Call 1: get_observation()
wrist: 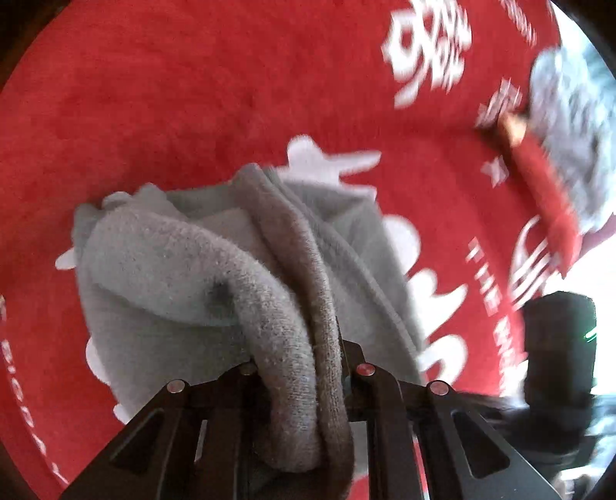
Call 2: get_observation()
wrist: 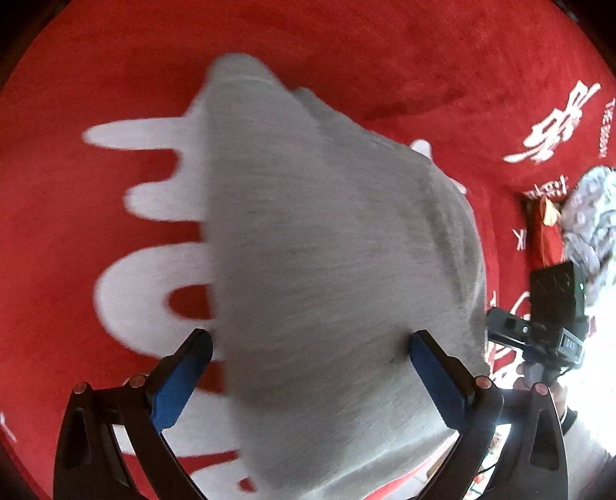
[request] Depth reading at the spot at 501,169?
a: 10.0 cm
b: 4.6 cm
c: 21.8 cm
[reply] c
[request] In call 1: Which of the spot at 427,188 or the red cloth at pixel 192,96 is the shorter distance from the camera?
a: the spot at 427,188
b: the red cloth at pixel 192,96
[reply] b
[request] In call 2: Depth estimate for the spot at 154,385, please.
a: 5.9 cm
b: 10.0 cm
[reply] a
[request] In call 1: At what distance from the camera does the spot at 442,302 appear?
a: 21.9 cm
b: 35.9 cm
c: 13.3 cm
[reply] a
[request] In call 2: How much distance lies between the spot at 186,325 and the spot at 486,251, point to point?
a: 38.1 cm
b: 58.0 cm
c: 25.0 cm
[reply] a
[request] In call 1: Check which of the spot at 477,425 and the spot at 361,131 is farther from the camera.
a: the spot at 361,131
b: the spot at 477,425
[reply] a
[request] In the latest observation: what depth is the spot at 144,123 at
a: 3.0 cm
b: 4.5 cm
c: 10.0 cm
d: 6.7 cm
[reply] c
